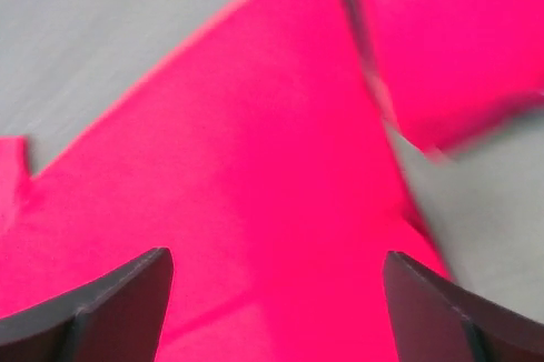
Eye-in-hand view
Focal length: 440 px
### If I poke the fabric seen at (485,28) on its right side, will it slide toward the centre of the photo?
Yes.

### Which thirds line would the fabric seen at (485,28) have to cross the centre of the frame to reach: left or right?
Left.

